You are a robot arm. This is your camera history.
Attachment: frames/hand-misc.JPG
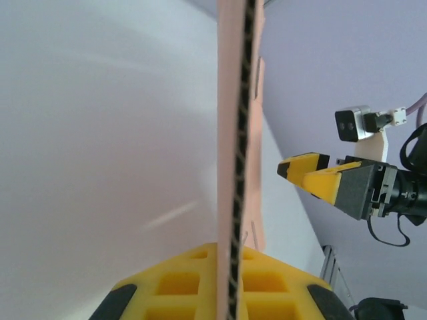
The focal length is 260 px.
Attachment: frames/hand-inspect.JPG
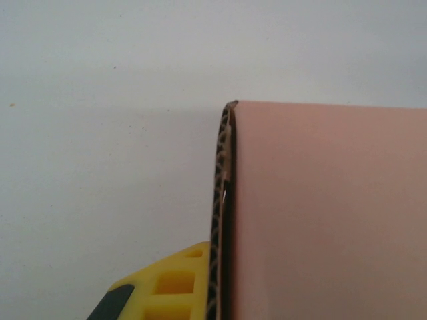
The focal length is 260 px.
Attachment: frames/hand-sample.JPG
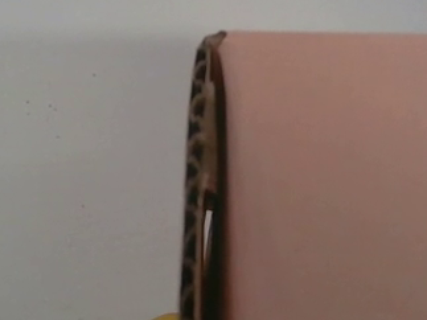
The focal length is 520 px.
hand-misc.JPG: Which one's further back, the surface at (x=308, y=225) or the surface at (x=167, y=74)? surface at (x=308, y=225)
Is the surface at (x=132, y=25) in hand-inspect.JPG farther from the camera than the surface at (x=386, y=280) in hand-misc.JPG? no
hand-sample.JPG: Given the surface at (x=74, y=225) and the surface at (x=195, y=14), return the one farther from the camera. surface at (x=195, y=14)
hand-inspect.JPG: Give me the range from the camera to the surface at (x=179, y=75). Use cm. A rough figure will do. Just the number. 24
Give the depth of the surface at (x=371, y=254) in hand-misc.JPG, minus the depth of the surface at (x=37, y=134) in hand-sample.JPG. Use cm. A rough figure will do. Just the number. 52
